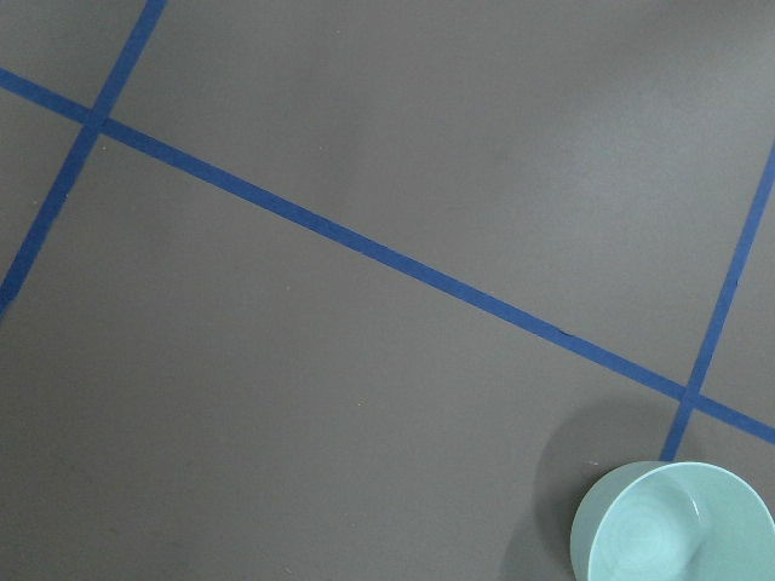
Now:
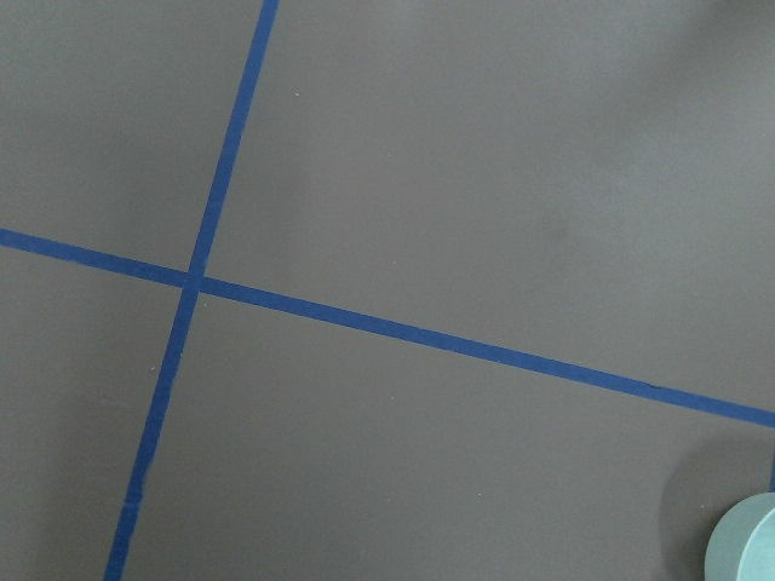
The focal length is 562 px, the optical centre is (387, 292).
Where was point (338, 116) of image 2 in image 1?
out of view
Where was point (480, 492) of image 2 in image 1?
[359, 402]
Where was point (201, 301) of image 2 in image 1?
[100, 143]
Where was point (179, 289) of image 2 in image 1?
[79, 126]
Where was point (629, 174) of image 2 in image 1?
[588, 108]
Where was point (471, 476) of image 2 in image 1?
[354, 384]
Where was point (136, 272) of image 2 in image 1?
[34, 97]
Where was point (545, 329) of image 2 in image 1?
[464, 251]
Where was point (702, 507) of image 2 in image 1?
[586, 464]
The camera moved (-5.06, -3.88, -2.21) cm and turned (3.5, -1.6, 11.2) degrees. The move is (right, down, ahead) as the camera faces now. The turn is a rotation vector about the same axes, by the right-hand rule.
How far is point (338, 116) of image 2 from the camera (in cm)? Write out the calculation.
Match in image 1: out of view, so can't triangulate
Depth ≈ 37.1 cm
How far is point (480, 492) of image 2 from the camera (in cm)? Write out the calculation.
Match in image 1: (359, 402)
Lens distortion: small
Without the rotation = (359, 402) rotated by (-3.5, 1.6, -11.2) degrees = (400, 440)
Disparity in x = 400 - 480 = -80 px
Pixels from centre = 400 - 387 = 13 px
Depth = (focal length × move right - pixels from centre × move ahead) / disparity = (562 × (-5.06) - 13 × (-2.21)) / (-80) = (-2843.72 - (-28.73)) / (-80) = -2814.99 / (-80) = 35.2 cm
